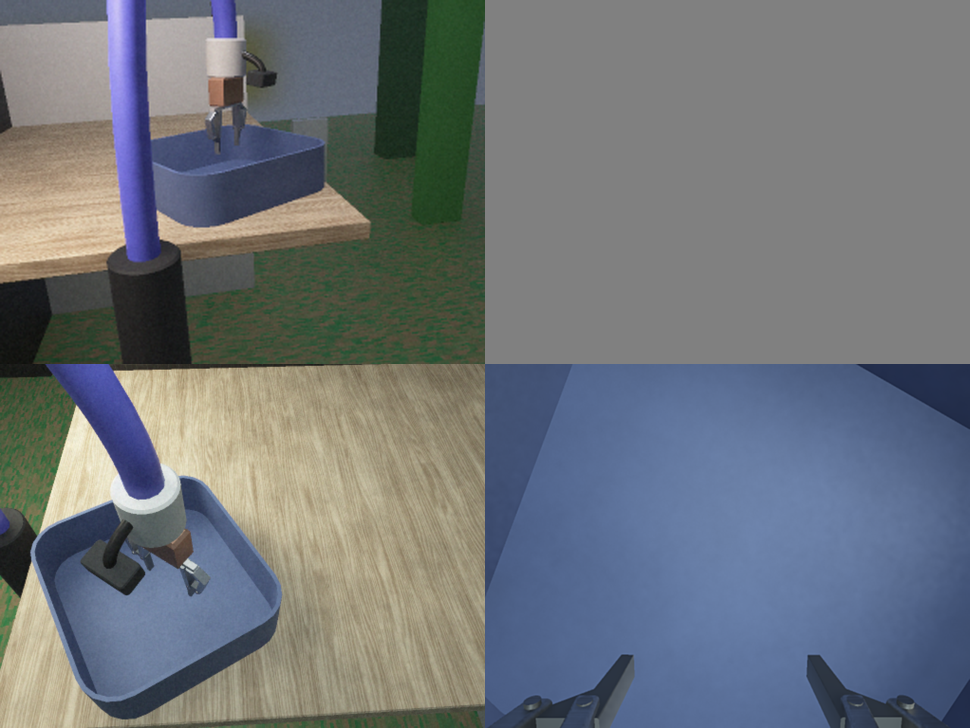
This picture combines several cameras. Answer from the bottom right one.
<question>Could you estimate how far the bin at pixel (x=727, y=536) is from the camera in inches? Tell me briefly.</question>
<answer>Around 7.2 inches.</answer>
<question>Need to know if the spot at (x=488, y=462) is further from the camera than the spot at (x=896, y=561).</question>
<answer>no</answer>
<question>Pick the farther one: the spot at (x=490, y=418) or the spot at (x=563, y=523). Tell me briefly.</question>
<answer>The spot at (x=563, y=523), I'd say.</answer>
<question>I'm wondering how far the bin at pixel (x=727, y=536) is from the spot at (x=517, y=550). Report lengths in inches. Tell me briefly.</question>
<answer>approx 4.6 inches</answer>
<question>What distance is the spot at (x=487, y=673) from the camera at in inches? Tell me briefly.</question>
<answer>Roughly 7.6 inches from the viewpoint.</answer>
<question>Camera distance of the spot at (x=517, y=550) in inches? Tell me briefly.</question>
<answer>Roughly 7.1 inches.</answer>
